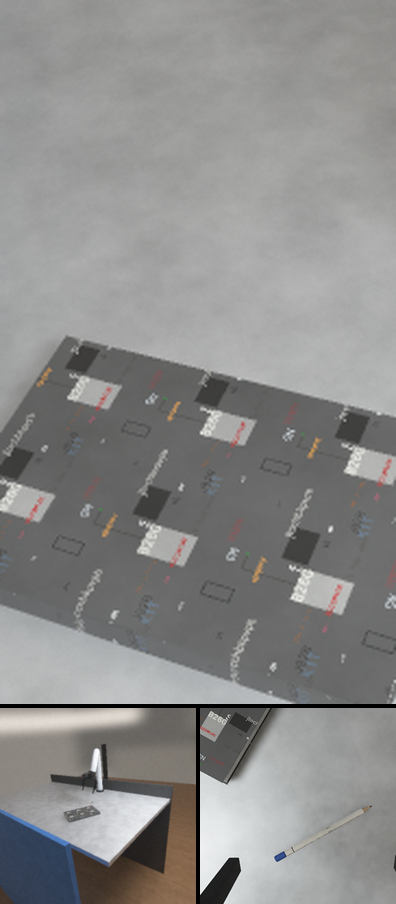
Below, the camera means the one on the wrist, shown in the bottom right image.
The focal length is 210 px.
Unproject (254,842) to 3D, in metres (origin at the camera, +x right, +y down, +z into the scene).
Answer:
(-0.050, 0.043, 0.248)

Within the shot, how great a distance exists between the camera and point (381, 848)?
0.842 feet

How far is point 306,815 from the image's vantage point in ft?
0.826

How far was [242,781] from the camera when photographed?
0.248 m

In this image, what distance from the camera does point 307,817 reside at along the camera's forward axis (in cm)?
25.2

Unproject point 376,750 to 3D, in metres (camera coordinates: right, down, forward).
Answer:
(0.100, -0.071, 0.258)

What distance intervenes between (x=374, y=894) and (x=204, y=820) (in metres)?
0.224

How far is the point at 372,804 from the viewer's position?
0.257 metres

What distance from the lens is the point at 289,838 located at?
250mm

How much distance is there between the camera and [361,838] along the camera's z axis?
255 millimetres

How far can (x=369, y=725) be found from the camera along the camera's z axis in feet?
0.845

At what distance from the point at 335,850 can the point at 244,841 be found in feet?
0.355

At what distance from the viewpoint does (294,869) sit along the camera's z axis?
25.0 centimetres

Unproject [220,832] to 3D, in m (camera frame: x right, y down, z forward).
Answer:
(-0.087, 0.030, 0.246)
